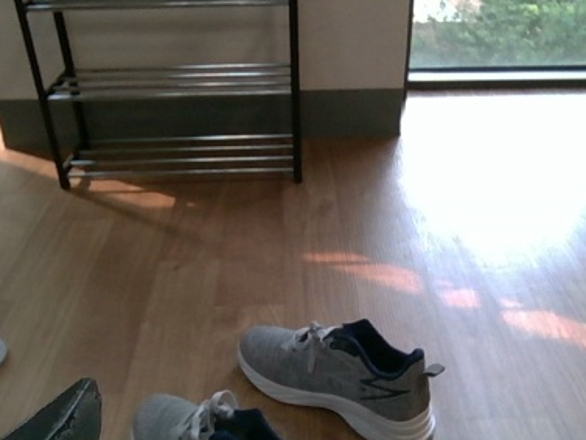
Operator: So how far away from us is the point at (67, 199) in this picture? Tell me briefly.
Robot: The distance from the camera to the point at (67, 199) is 1.25 metres.
Operator: Give the depth of the point at (45, 369) relative to the camera. Tell me briefly.
Robot: Looking through the camera, the point at (45, 369) is about 0.82 metres away.
Operator: What distance separates the point at (463, 19) from the camera? Tell me briefly.
Robot: From the viewpoint of this photo, the point at (463, 19) is 1.78 metres away.
Operator: The point at (568, 251): how much farther than the point at (11, 395)? Tell me briefly.
Robot: In this image, the point at (568, 251) is behind the point at (11, 395) by roughly 0.28 metres.
Operator: Report the point-to-point distance between the point at (463, 19) and the point at (445, 178). Tell me briefly.
Robot: A string stretched from the point at (463, 19) to the point at (445, 178) would measure 0.68 metres.
